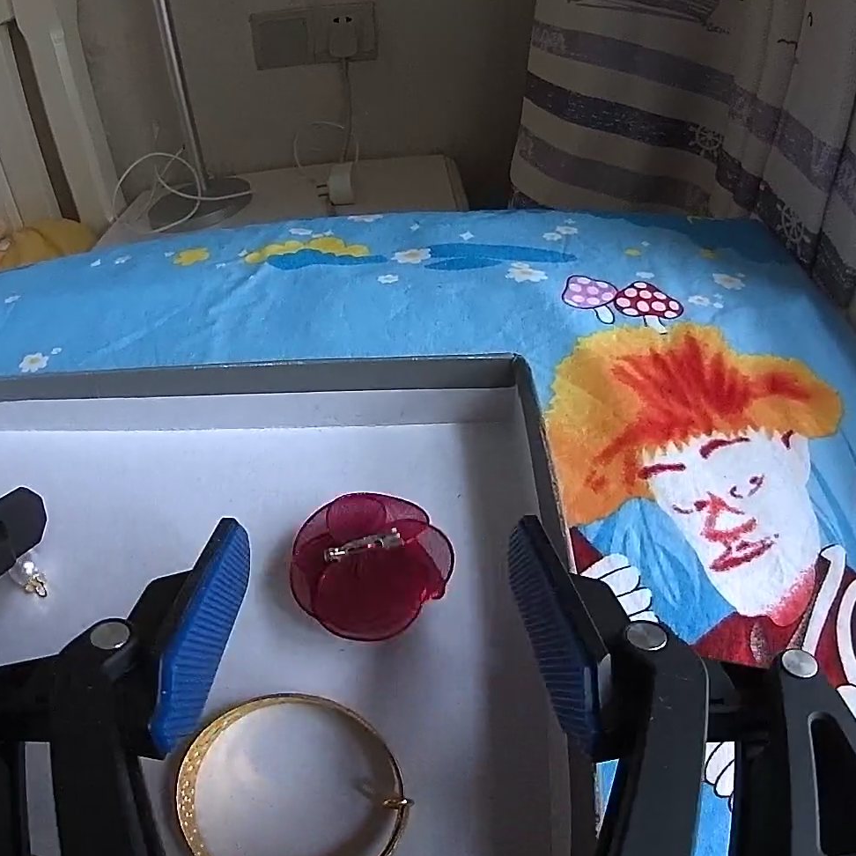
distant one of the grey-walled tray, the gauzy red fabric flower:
grey-walled tray
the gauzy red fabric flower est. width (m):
0.043
